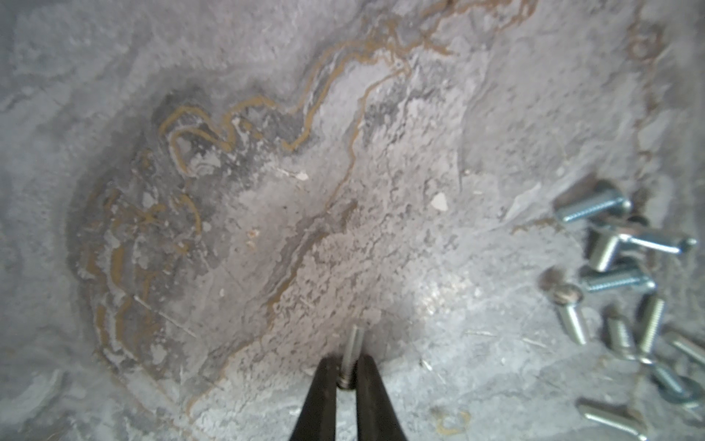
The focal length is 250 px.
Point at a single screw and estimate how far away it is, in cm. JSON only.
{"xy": [353, 344], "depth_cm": 8.6}
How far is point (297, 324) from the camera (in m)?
0.085
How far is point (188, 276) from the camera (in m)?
0.082
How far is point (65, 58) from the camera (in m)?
0.068
